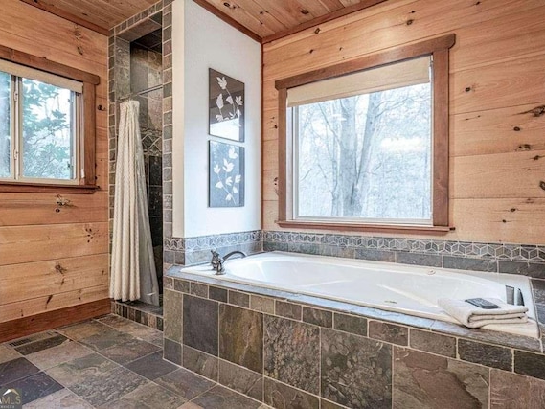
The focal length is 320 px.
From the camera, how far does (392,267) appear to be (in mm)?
2174

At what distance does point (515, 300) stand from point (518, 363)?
53cm

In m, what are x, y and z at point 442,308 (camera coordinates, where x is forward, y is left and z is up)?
(1.30, -0.68, -0.41)

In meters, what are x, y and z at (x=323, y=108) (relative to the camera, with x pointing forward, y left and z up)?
(2.73, -0.42, 0.80)

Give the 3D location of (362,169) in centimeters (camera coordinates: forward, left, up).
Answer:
(253, -70, 28)

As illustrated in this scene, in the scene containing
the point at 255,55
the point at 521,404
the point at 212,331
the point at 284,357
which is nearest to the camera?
the point at 521,404

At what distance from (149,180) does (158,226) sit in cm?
44

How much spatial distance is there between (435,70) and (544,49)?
54cm

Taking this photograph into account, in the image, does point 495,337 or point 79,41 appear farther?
point 79,41

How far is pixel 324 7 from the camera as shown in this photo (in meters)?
2.43

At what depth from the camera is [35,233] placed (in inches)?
94.2

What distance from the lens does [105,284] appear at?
2831 millimetres

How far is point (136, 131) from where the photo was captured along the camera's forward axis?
264 cm

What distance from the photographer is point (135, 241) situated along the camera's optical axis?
263 centimetres

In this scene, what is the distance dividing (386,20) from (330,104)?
691 mm

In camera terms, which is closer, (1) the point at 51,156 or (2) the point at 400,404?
(2) the point at 400,404

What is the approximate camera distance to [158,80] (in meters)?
3.18

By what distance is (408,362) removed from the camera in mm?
1207

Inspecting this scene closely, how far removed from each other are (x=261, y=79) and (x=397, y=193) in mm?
1531

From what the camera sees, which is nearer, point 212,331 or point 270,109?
point 212,331

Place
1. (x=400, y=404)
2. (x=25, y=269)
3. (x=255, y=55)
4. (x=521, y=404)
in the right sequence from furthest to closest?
(x=255, y=55), (x=25, y=269), (x=400, y=404), (x=521, y=404)

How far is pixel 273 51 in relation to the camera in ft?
9.33

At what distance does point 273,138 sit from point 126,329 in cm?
195
